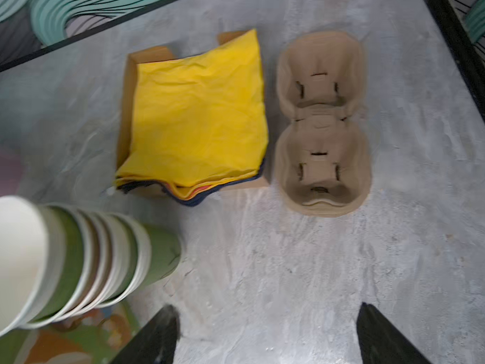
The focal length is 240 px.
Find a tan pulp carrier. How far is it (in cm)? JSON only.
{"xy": [321, 124], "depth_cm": 29.8}
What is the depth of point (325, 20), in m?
0.395
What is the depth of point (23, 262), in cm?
16.8
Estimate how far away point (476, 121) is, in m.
0.324
